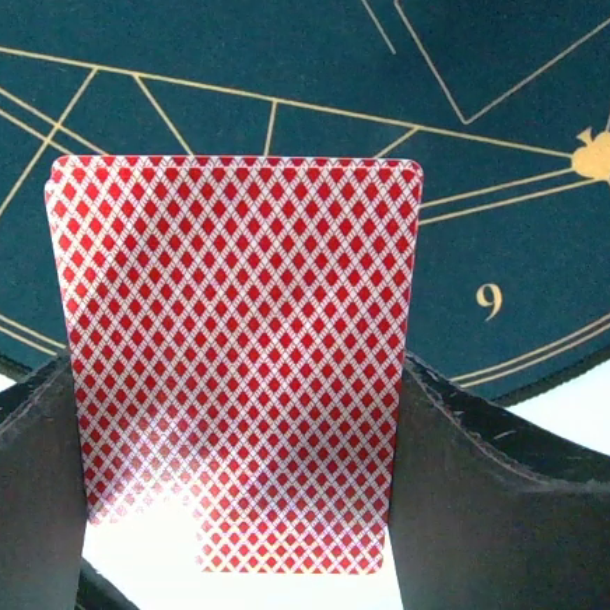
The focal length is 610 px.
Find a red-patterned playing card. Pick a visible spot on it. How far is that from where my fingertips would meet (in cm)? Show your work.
Where the fingertips would meet: at (235, 347), depth ≈ 14.9 cm
Red-patterned playing card: at (235, 259), depth ≈ 10.6 cm
Forward = object depth - fingertip depth = 10.6 - 14.9 = -4.3 cm
Right of the fingertips ≈ 0.0 cm
Down from the fingertips ≈ -2.1 cm
Total distance = √(forward² + right² + down²) = √((-4.3)² + 0.0² + (-2.1)²) = 4.8 cm
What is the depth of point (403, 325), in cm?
11.0
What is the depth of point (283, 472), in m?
0.068
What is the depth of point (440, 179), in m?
0.260
